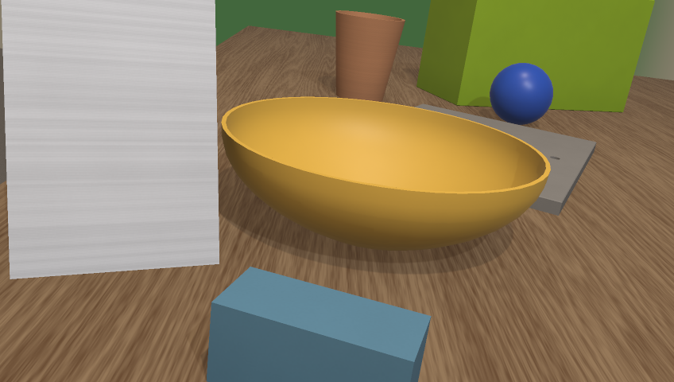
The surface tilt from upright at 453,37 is 0°.
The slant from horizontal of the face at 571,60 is 90°.
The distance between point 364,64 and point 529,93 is 15.1 cm.
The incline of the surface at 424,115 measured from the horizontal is 86°.
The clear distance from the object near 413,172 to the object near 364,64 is 20.3 cm.
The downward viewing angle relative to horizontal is 20°.
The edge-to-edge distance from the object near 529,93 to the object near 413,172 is 20.8 cm.
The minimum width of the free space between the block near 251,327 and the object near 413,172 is 5.1 cm.
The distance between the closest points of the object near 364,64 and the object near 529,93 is 9.5 cm.
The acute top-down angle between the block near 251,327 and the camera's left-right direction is 18°.
